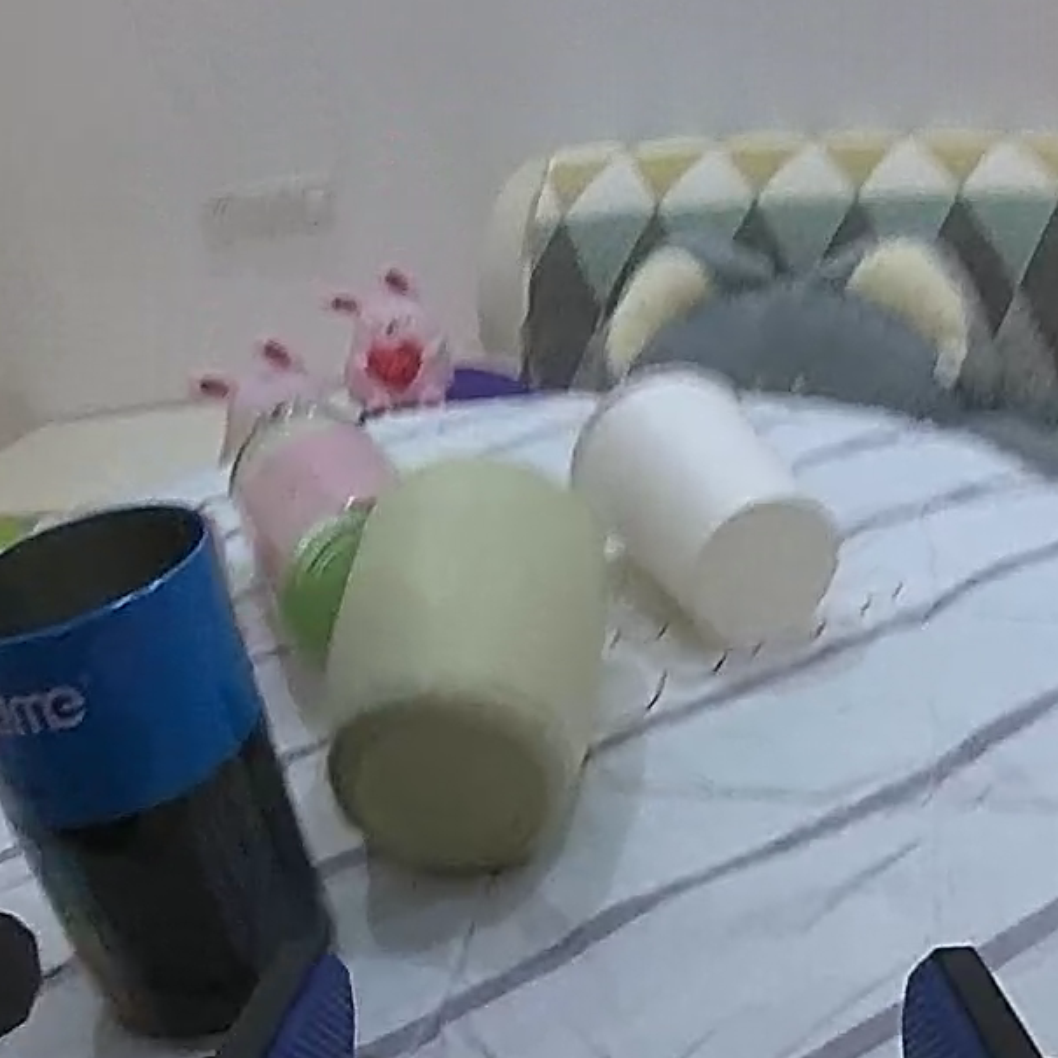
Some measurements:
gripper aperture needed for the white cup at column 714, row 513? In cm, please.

I'd put it at 6.0 centimetres.

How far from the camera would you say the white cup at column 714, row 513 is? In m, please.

The white cup at column 714, row 513 sits about 0.324 metres away.

